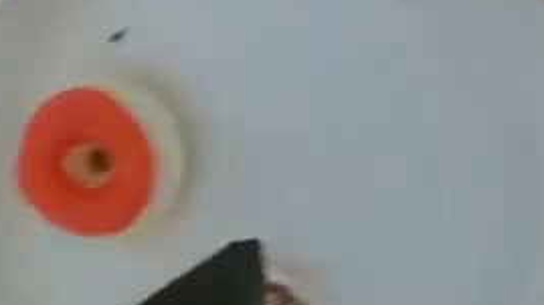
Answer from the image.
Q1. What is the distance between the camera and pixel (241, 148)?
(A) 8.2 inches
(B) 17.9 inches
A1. A

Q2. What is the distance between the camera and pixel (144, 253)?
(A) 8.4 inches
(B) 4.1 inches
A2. A

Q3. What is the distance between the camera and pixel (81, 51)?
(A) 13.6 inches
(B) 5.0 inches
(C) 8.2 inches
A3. C

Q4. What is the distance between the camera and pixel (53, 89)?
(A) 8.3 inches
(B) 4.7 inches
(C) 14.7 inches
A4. A

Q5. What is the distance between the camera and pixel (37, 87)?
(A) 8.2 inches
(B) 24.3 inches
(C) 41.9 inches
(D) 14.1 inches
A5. A

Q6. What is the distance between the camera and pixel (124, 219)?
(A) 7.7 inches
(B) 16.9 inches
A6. A

